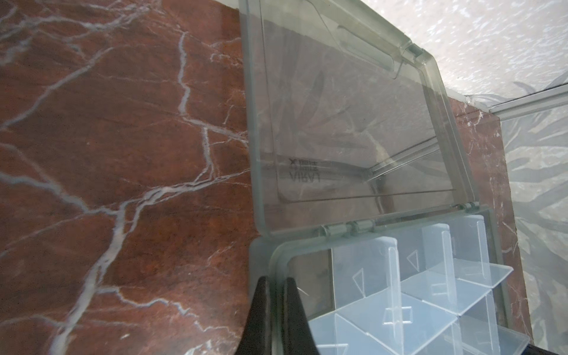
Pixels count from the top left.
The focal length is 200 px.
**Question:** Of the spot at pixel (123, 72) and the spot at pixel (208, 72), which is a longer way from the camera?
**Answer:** the spot at pixel (208, 72)

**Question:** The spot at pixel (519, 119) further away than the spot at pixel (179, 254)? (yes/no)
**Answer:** yes

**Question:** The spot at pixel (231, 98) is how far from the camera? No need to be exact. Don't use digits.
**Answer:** one hundred forty-three millimetres

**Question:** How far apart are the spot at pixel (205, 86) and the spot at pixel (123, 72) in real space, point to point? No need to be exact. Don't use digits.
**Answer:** forty-four millimetres

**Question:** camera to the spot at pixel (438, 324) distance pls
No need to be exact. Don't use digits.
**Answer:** one hundred thirty-nine millimetres

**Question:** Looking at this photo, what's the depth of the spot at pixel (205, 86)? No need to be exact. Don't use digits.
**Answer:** one hundred thirty-five millimetres

